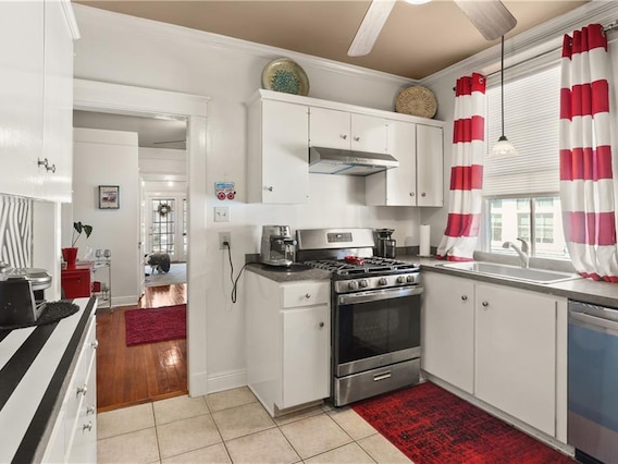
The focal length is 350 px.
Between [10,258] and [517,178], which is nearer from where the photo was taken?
[10,258]

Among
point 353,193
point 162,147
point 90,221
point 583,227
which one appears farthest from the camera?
point 162,147

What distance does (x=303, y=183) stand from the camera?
2.69m

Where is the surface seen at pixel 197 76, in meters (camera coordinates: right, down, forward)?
(-0.84, -1.16, 2.62)

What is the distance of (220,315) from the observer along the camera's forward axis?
2708 mm

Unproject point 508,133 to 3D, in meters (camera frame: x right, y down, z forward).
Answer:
(1.59, -0.78, 2.82)

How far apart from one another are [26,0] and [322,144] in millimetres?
1906

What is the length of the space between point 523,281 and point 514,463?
3.17 feet

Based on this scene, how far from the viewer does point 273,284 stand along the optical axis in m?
2.31

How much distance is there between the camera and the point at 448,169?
330 centimetres

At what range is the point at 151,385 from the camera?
2.75 metres

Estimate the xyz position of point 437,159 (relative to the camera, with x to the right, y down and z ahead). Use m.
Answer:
(1.21, -0.68, 3.31)

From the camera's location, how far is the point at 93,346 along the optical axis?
5.05ft

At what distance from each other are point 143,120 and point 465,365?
477 centimetres

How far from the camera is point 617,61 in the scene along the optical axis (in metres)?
2.17

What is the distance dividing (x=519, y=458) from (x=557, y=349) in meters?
0.62

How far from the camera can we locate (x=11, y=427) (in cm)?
67

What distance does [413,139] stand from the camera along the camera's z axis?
319cm

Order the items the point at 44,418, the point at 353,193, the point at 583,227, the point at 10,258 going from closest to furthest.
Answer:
1. the point at 44,418
2. the point at 10,258
3. the point at 583,227
4. the point at 353,193

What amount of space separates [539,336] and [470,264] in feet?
3.16

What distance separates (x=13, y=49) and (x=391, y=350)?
255cm

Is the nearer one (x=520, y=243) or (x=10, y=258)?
(x=10, y=258)

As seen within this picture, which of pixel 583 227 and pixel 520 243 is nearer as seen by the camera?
pixel 583 227
